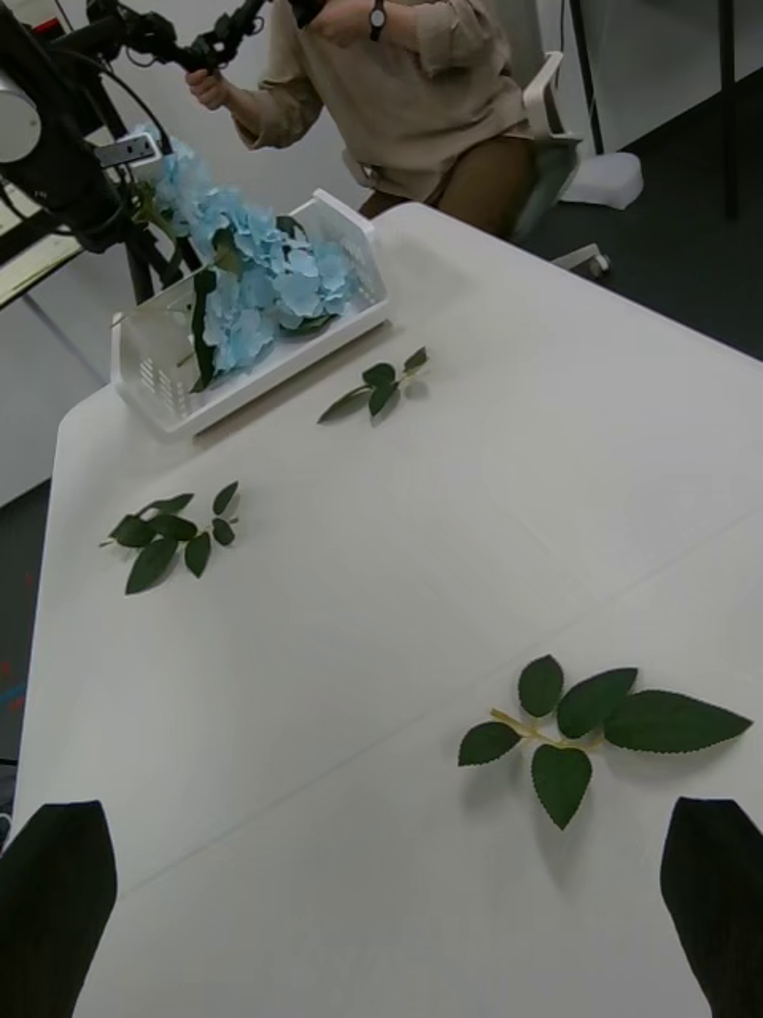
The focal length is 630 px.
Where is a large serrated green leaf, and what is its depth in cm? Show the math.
Pixel: (588, 705)
Opposite edges: (557, 721), (631, 684)
Apparent size = sqrt((631 - 557)**2 + (721 - 684)**2) = 83 px
Actual size ~ 4.9 cm
Depth = focal length * actual size / apparent size = 630 * 4.9 / 83 = 37.2 cm
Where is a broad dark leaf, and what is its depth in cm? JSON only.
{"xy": [650, 719], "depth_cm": 34.9}
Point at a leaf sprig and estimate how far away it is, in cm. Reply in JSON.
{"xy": [560, 775], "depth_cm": 33.6}
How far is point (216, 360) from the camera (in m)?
0.880
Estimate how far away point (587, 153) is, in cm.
248.8
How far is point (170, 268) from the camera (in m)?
1.143
